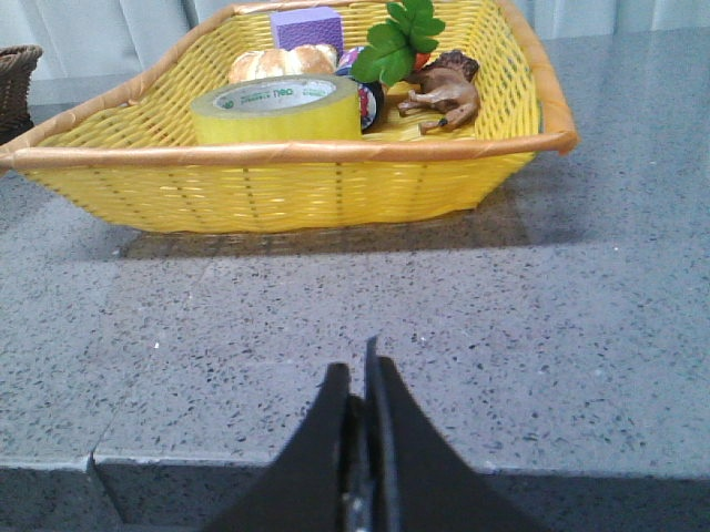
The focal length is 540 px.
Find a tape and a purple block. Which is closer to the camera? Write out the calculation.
Tape: pixel (328, 116), depth ≈ 33.2 cm
Purple block: pixel (314, 24), depth ≈ 49.5 cm
Depths: 33.2 < 49.5
Closer to the camera: tape
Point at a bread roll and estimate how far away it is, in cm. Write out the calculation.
Location: (308, 58)
Endpoints: (231, 67), (336, 57)
Size in pixels = √((336 - 231)² + (67 - 57)²) = 105 px
True size ≈ 9.3 cm
Depth = focal length × true size / size in pixels = 540 × 9.3 / 105 = 47.8 cm
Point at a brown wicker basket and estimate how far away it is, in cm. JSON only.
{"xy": [18, 60], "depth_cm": 52.7}
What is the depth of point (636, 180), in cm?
33.7
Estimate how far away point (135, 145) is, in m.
0.375
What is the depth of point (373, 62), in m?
0.404
